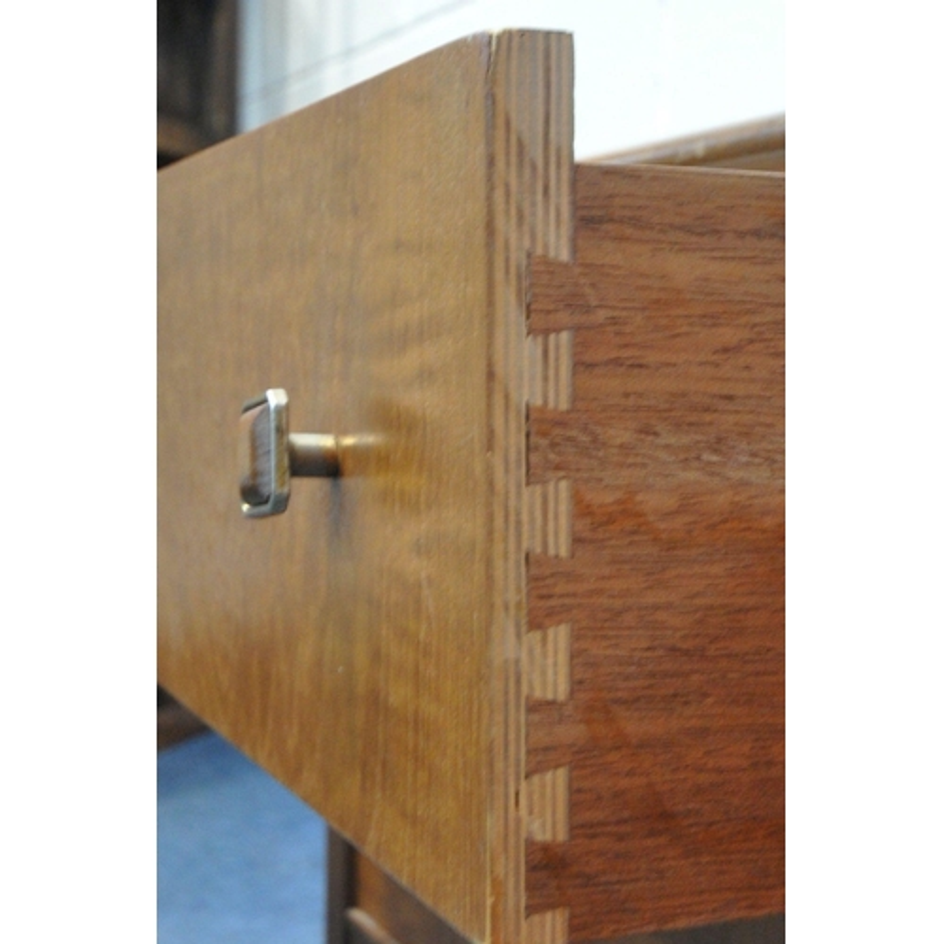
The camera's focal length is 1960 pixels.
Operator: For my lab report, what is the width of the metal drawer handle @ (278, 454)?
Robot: 3.1 centimeters.
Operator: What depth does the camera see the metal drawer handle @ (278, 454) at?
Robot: 48.0 centimeters.
